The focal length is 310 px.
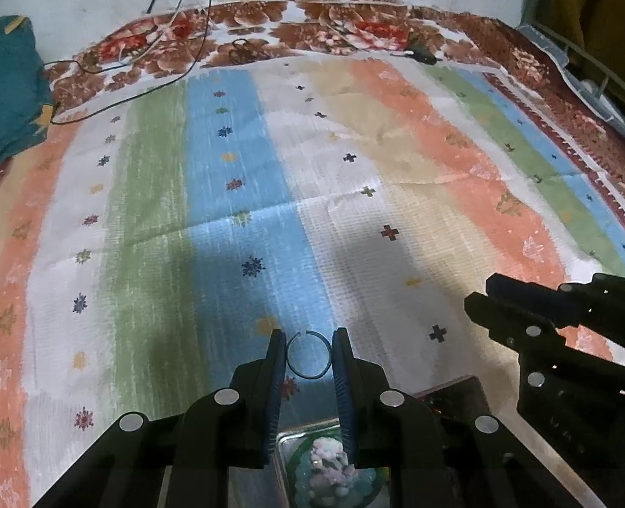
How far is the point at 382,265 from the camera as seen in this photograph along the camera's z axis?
0.292 m

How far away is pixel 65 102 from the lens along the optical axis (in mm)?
481

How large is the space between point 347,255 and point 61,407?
0.312 m

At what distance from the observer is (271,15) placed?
63.0 centimetres

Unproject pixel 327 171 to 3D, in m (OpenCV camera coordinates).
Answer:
(0.018, -0.096, 0.356)

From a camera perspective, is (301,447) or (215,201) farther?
(215,201)

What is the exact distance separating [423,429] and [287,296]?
0.213 metres

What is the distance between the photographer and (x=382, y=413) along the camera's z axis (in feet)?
0.239

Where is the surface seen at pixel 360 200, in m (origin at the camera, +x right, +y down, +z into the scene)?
(0.052, -0.058, 0.334)

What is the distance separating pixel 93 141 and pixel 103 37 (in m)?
0.495

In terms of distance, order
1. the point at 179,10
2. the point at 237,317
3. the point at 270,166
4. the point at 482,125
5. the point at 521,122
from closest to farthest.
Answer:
the point at 237,317 → the point at 270,166 → the point at 482,125 → the point at 521,122 → the point at 179,10

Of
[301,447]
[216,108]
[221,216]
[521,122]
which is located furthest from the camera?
[521,122]

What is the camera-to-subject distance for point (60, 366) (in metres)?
0.208

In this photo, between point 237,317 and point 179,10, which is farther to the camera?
point 179,10

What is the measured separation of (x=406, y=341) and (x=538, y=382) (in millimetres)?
174

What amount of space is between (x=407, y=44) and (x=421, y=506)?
0.861m

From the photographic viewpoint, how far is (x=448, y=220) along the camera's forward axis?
0.327 meters

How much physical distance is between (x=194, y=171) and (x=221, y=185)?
4.8 centimetres

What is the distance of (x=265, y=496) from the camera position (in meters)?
0.173

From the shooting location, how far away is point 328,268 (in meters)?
0.287

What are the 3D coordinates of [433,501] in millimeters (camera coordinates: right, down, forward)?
(24, 47, 43)

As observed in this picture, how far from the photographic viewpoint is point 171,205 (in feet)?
1.064

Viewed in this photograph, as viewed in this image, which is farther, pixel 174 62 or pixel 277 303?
pixel 174 62
